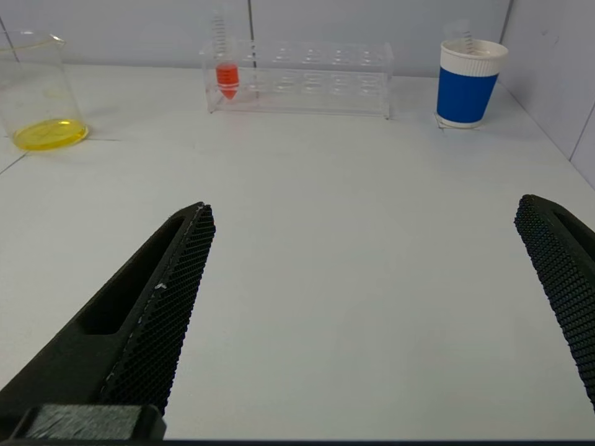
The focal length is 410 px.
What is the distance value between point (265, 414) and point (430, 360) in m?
0.102

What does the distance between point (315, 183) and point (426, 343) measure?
200 mm

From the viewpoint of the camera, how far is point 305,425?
8.28 inches

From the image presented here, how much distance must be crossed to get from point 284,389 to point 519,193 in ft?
0.974

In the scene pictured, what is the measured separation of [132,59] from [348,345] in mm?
648

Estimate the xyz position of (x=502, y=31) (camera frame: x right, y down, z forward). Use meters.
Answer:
(0.324, -0.303, 0.609)

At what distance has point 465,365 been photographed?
23.3cm

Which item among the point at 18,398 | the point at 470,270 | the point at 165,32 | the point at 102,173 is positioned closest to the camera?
the point at 18,398

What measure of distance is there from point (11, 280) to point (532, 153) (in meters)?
0.507

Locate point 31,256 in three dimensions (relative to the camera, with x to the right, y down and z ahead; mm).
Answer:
(-202, 26, 326)

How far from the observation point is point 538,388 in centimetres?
21.9

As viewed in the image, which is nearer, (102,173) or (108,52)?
(102,173)

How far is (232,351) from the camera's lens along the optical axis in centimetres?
24.9

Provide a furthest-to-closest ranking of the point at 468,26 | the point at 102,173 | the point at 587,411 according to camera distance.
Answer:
the point at 468,26 → the point at 102,173 → the point at 587,411

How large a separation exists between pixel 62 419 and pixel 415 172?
1.280ft

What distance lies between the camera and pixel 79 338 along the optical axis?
79 millimetres

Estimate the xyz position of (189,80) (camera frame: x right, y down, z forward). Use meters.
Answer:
(-0.164, -0.219, 0.639)

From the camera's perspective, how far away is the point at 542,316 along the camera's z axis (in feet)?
0.849

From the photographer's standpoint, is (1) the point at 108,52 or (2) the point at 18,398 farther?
(1) the point at 108,52

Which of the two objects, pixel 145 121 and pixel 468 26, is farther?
pixel 468 26

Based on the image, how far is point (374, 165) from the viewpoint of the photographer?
42.3 cm

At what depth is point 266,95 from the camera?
55.2cm

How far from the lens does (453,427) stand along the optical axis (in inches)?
8.06
